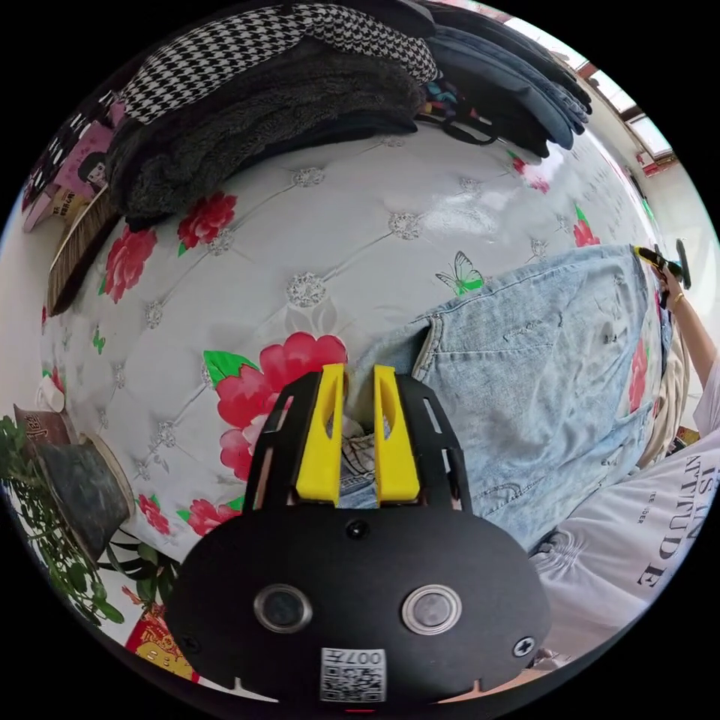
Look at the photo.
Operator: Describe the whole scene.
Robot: A black gripper with yellow fingers is over a shiny white surface printed with red flowers, and a pair of light blue jeans is spread out beside it. Folded dark clothes, a houndstooth fabric and more denim are piled along the far side. A person on the right is holding another tool at the edge of the jeans, and a plant sits at the left.
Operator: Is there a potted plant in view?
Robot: Yes, there is a leafy green plant by a dark pot at the left edge.
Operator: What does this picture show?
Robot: It shows a fisheye view of a gripper with yellow fingers at a pair of light blue jeans on a floral surface, with a person helping on the right and piles of clothes behind.
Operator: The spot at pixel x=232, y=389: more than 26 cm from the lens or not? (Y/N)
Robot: N
